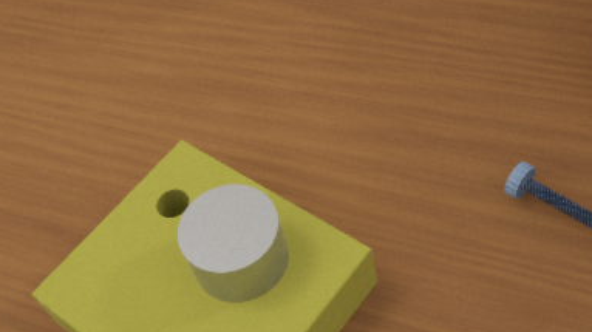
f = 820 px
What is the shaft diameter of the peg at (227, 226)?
approx. 3.0 centimetres

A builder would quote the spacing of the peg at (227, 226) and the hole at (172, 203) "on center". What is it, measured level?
approx. 3.3 centimetres

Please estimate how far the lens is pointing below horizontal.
approx. 53°

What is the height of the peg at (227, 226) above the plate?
approx. 1.9 centimetres

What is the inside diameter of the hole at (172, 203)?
approx. 1.1 centimetres

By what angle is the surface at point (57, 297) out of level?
approx. 0°

